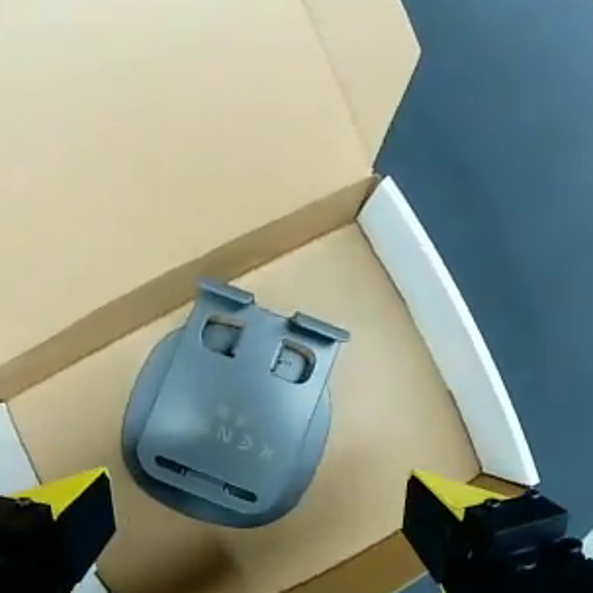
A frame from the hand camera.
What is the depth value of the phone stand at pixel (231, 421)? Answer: 14.4 cm
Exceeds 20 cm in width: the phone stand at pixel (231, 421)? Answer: No
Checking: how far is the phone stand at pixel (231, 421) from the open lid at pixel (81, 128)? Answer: 11.2 cm
